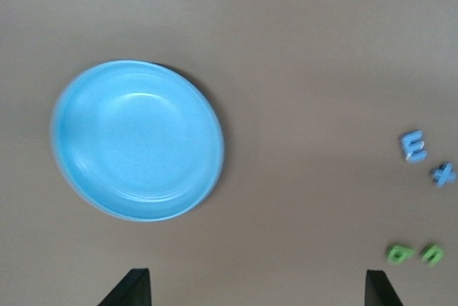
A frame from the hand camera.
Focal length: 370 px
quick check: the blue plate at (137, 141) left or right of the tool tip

left

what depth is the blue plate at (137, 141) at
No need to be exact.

about 450 millimeters

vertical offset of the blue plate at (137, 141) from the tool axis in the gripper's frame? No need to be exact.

up 51 millimeters

